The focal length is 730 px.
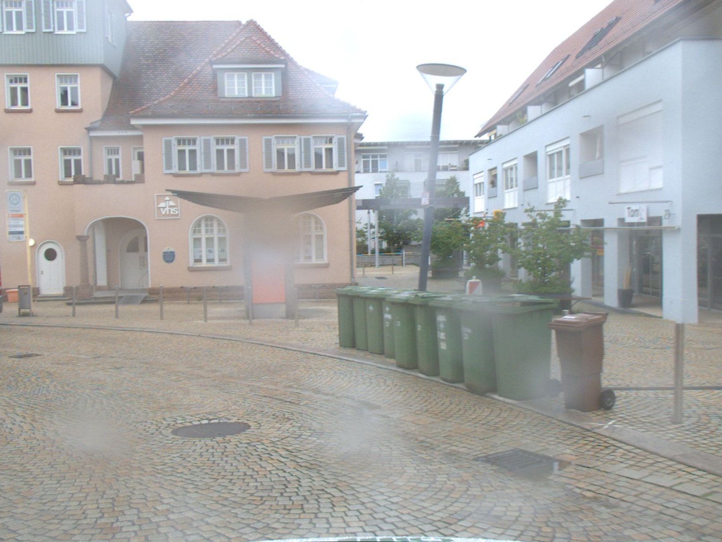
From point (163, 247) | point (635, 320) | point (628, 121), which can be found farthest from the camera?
point (163, 247)

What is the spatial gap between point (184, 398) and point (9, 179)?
85.4ft

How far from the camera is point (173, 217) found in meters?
29.6

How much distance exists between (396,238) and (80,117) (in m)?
44.9

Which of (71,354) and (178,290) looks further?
(178,290)

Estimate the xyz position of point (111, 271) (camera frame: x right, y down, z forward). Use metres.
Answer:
(-11.08, 0.03, 32.33)

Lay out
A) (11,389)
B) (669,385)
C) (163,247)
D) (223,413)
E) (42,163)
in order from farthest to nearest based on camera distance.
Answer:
(42,163) → (163,247) → (11,389) → (669,385) → (223,413)

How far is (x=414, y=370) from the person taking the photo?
1057 cm

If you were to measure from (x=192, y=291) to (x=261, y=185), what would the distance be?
498 cm

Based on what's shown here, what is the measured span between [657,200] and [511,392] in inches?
612

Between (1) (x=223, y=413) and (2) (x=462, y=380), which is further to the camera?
(2) (x=462, y=380)

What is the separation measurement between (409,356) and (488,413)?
281cm

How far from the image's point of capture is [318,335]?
16.0 meters

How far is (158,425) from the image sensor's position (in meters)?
7.64

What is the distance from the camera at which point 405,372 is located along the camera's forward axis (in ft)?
34.7

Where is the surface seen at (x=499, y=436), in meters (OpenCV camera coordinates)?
(1.32, 1.50, 7.00)

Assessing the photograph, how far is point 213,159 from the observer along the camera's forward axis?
29532 millimetres

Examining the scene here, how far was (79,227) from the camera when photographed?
32.1 m

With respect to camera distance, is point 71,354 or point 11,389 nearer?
point 11,389

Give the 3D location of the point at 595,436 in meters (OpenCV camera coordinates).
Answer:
(2.16, 1.44, 6.72)

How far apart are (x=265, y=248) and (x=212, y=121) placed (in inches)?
440

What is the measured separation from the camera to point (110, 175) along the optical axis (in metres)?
32.7

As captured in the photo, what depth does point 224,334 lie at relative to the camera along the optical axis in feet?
54.2
